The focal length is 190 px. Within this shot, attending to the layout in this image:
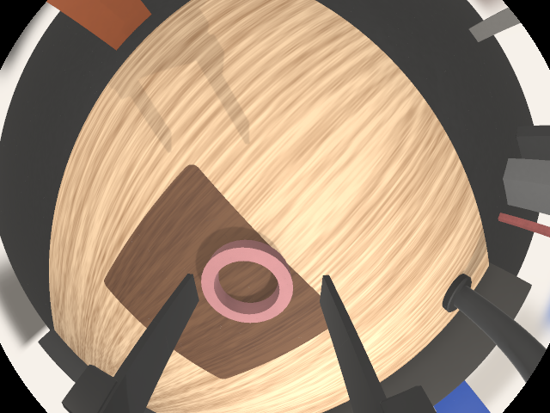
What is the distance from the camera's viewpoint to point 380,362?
0.28 m

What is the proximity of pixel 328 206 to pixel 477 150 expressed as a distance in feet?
5.69

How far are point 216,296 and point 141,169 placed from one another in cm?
18.2

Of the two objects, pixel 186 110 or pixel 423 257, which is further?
pixel 423 257

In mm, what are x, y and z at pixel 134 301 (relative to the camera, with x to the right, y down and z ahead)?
(-234, 158, 229)

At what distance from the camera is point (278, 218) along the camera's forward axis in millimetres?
214

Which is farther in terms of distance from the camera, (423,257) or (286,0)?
(423,257)

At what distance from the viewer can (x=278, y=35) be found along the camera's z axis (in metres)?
0.17

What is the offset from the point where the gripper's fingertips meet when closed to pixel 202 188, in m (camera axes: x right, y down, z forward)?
(-0.072, -0.066, 0.109)

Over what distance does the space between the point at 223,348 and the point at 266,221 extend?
0.23 m

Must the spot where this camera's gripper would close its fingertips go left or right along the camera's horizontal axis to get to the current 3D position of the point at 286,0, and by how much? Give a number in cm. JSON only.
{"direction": "right", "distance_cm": 2.7}

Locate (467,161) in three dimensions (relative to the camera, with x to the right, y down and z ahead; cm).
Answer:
(142.5, -33.3, 86.5)

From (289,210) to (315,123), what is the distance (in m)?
0.10

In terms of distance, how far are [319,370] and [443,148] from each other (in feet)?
1.48

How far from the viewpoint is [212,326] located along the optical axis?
0.24 meters

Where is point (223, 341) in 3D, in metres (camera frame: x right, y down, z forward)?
(-0.082, 0.214, 0.245)

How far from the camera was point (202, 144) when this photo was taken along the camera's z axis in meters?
0.20

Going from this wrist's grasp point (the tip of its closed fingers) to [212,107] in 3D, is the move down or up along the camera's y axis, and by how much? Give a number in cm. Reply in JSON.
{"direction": "up", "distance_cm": 15.7}

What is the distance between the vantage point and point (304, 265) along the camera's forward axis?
226 mm

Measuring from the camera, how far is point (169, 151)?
19.6 cm

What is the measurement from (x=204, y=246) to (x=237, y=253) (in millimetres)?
51

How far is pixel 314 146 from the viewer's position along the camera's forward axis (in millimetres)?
202

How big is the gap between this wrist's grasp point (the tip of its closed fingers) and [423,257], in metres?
0.29

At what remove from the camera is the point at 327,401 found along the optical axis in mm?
306
